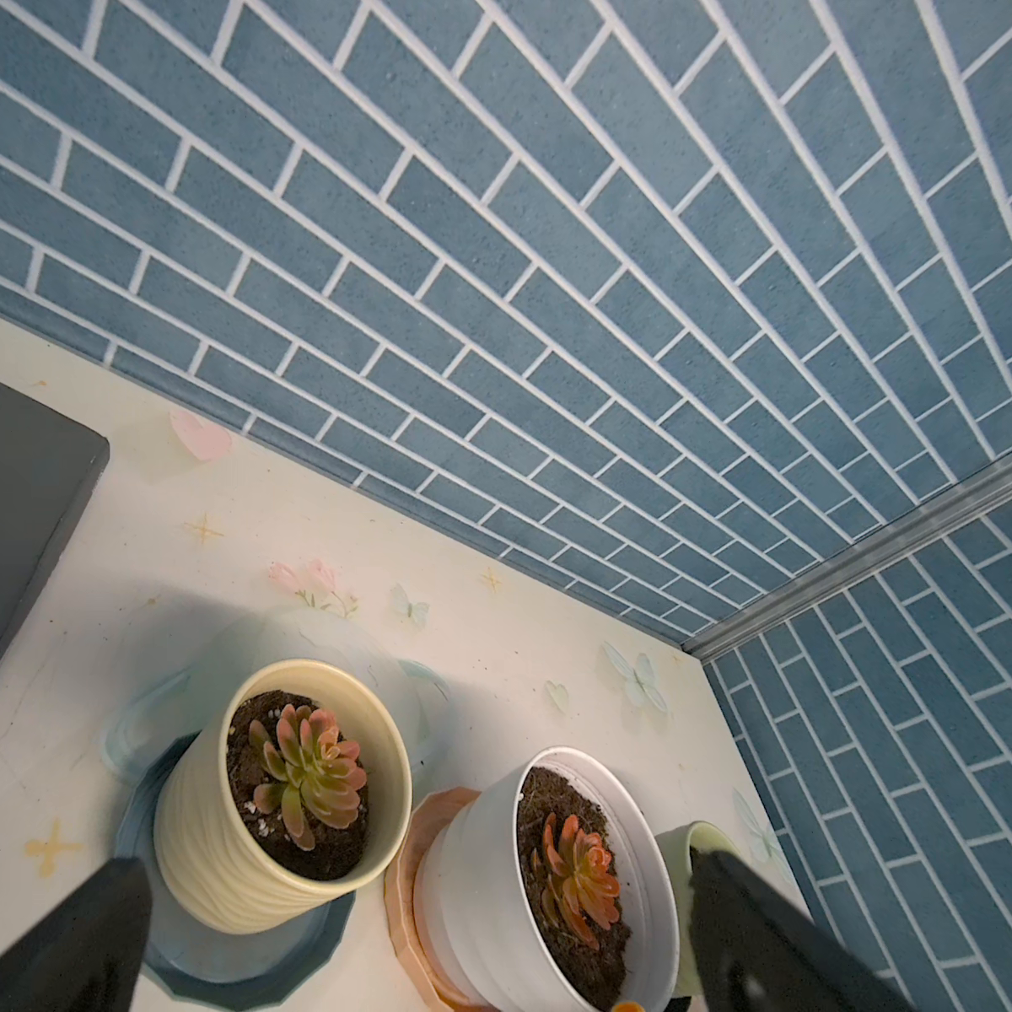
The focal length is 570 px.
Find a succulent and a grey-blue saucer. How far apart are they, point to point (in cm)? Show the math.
Succulent: at (315, 771), depth ~ 27.3 cm
Grey-blue saucer: at (226, 971), depth ~ 28.6 cm
Difference in the image plane ~ 11.1 cm
Depth difference = 28.6 - 27.3 = 1.3 cm
Distance = sqrt(difference in the image plane**2 + depth difference**2) = sqrt(11.1**2 + 1.3**2) = 11.2 cm
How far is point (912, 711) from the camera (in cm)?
70.9
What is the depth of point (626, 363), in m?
0.529
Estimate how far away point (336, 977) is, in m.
0.319
